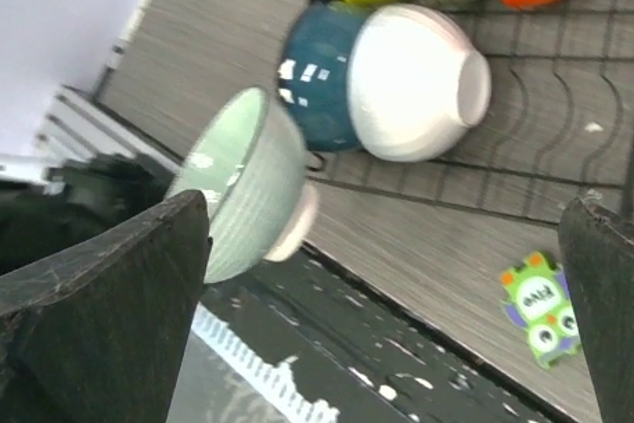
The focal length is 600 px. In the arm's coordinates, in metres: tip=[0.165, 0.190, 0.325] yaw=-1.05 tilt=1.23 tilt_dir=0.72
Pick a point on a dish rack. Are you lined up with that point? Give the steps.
Dish rack: pixel (550, 150)
Going straight down, the gripper lands at: (617, 279)
Offset right in the image ≈ -0.038 m
Offset up in the image ≈ 0.097 m
Image right, in the arm's axes = (cos(yaw), sin(yaw)) = (cos(-1.05), sin(-1.05)) = (0.498, -0.867)
Image up, in the arm's axes = (-sin(yaw), cos(yaw)) = (0.867, 0.498)
Move = offset right × image right + offset up × image up = -0.038 × (0.498, -0.867) + 0.097 × (0.867, 0.498) = (0.065, 0.081) m
Target = tip + move = (0.165, 0.190) + (0.065, 0.081) = (0.230, 0.271) m
Length of the move = √(0.065² + 0.081²) = 0.104 m
Lined up (within 0.02 m)? 0.104 ≥ 0.02, so no
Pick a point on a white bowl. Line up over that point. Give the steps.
White bowl: pixel (420, 71)
Going straight down, the gripper lands at: (617, 279)
Offset right in the image ≈ -0.091 m
Offset up in the image ≈ 0.132 m
Image right, in the arm's axes = (cos(yaw), sin(yaw)) = (cos(-1.05), sin(-1.05)) = (0.498, -0.867)
Image up, in the arm's axes = (-sin(yaw), cos(yaw)) = (0.867, 0.498)
Move = offset right × image right + offset up × image up = -0.091 × (0.498, -0.867) + 0.132 × (0.867, 0.498) = (0.069, 0.145) m
Target = tip + move = (0.165, 0.190) + (0.069, 0.145) = (0.234, 0.335) m
Length of the move = √(0.069² + 0.145²) = 0.161 m
Lined up to begin with (within 0.02 m)? 0.161 ≥ 0.02, so no
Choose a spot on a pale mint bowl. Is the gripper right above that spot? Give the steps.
Pale mint bowl: pixel (244, 167)
Going straight down, the gripper lands at: (617, 279)
Offset right in the image ≈ -0.119 m
Offset up in the image ≈ 0.042 m
Image right, in the arm's axes = (cos(yaw), sin(yaw)) = (cos(-1.05), sin(-1.05)) = (0.498, -0.867)
Image up, in the arm's axes = (-sin(yaw), cos(yaw)) = (0.867, 0.498)
Move = offset right × image right + offset up × image up = -0.119 × (0.498, -0.867) + 0.042 × (0.867, 0.498) = (-0.023, 0.124) m
Target = tip + move = (0.165, 0.190) + (-0.023, 0.124) = (0.142, 0.314) m
Length of the move = √((-0.023)² + 0.124²) = 0.126 m
Lined up (within 0.02 m)? 0.126 ≥ 0.02, so no
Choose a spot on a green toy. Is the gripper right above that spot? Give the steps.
Green toy: pixel (537, 305)
Going straight down, the gripper lands at: (617, 279)
Offset right in the image ≈ -0.051 m
Offset up in the image ≈ -0.017 m
Image right, in the arm's axes = (cos(yaw), sin(yaw)) = (cos(-1.05), sin(-1.05)) = (0.498, -0.867)
Image up, in the arm's axes = (-sin(yaw), cos(yaw)) = (0.867, 0.498)
Move = offset right × image right + offset up × image up = -0.051 × (0.498, -0.867) + (-0.017) × (0.867, 0.498) = (-0.040, 0.036) m
Target = tip + move = (0.165, 0.190) + (-0.040, 0.036) = (0.125, 0.226) m
Length of the move = √((-0.040)² + 0.036²) = 0.054 m
Lined up (within 0.02 m)? 0.054 ≥ 0.02, so no
